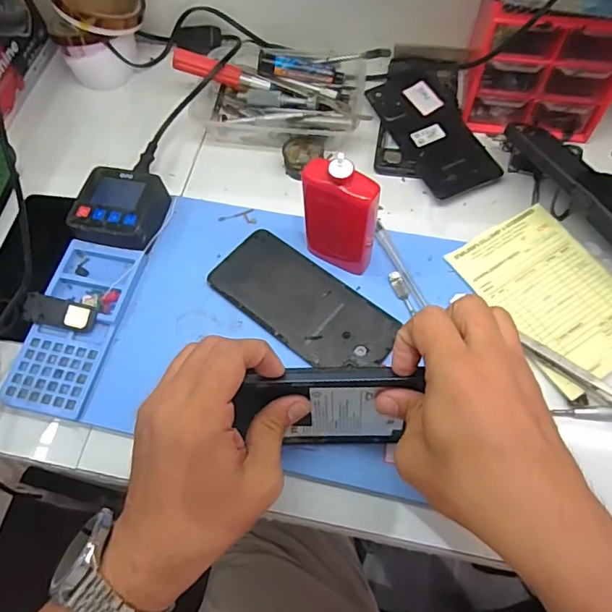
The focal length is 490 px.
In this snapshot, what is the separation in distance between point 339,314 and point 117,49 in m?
0.395

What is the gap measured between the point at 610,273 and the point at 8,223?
1.799 feet

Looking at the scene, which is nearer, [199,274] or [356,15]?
[199,274]

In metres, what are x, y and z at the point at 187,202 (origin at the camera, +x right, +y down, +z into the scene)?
(-0.112, -0.098, 0.465)

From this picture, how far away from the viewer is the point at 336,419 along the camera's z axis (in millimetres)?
339

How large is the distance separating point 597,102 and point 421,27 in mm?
191

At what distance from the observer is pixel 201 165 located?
0.501 m

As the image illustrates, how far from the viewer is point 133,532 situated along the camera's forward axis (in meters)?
0.267

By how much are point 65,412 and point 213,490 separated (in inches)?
6.87

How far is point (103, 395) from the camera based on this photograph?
1.260 ft

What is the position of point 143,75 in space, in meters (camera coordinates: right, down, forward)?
(-0.188, -0.267, 0.571)

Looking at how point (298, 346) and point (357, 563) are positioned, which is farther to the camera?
point (357, 563)

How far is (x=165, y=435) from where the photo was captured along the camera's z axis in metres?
0.261

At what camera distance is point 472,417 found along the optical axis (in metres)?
0.243

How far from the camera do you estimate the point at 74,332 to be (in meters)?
0.403

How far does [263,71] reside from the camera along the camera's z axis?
0.505m

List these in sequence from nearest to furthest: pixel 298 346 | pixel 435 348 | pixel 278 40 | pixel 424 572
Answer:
pixel 435 348, pixel 298 346, pixel 278 40, pixel 424 572

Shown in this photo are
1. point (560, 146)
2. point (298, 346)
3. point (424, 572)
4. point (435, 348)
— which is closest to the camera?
point (435, 348)

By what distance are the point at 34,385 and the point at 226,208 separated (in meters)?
0.219

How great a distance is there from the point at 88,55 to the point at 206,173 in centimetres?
19.0

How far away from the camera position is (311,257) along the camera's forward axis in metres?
0.431

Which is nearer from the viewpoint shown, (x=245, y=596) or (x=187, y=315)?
(x=187, y=315)

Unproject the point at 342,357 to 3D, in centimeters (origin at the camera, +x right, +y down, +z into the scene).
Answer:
(2.9, 4.0, 38.5)
